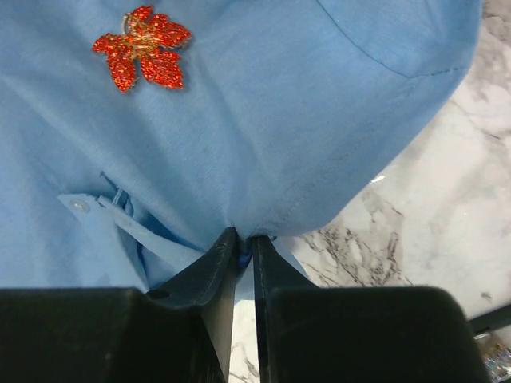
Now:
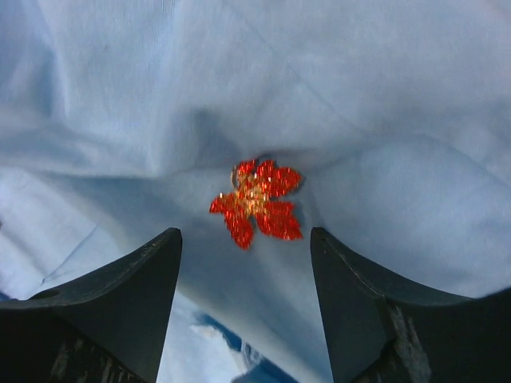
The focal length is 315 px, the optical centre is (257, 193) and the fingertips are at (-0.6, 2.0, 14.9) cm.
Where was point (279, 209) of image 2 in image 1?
[165, 57]
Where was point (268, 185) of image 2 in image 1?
[159, 35]
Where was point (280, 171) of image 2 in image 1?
[172, 25]
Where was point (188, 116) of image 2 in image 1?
out of view
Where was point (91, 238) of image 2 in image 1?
out of view
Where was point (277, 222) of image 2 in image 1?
[161, 68]
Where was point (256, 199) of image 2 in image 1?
[144, 46]
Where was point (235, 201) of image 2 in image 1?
[122, 42]
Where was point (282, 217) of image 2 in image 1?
[166, 65]
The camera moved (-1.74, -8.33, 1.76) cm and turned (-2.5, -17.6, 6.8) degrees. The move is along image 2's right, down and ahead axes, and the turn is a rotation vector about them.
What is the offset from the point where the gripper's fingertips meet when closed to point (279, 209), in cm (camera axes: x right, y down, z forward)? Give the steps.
Same point in image 1: (165, 57)
Lens distortion: small
Corrected for the turn = (165, 57) rotated by (2.5, 17.6, -6.8) degrees = (248, 53)
Disparity in y = 53 − 209 = -156 px
Pixels from centre = 53 − 193 = -140 px
Depth = (focal length × move down − pixels from centre × move ahead) / disparity = (315 × (-8.33) − (-140) × 1.76) / (-156) = (-2623.95 − (-246.4)) / (-156) = -2377.55 / (-156) = 15.2 cm
Right of the camera = (x − centre x) × depth / focal length = (279 − 257) × 15.2 / 315 = 1.1 cm
Down from the camera = (y − centre y) × depth / focal length = (209 − 193) × 15.2 / 315 = 0.8 cm
Offset = (right, down, depth) − fingertips = (1.1, 0.8, 15.2) − (-0.6, 2.0, 14.9) = (1.7, -1.2, 0.3) cm
Is that point where the fingertips would close? maybe
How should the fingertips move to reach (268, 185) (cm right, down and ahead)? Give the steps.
Same point in image 1: (159, 35)
Lens distortion: small
Corrected for the turn = (159, 35) rotated by (2.5, 17.6, -6.8) degrees = (240, 33)
Disparity in y = 33 − 185 = -152 px
Pixels from centre = 33 − 193 = -160 px
Depth = (focal length × move down − pixels from centre × move ahead) / disparity = (315 × (-8.33) − (-160) × 1.76) / (-152) = (-2623.95 − (-281.6)) / (-152) = -2342.35 / (-152) = 15.4 cm
Right of the camera = (x − centre x) × depth / focal length = (268 − 257) × 15.4 / 315 = 0.5 cm
Down from the camera = (y − centre y) × depth / focal length = (185 − 193) × 15.4 / 315 = -0.4 cm
Offset = (right, down, depth) − fingertips = (0.5, -0.4, 15.4) − (-0.6, 2.0, 14.9) = (1.1, -2.4, 0.5) cm
Is that point where the fingertips would close? no
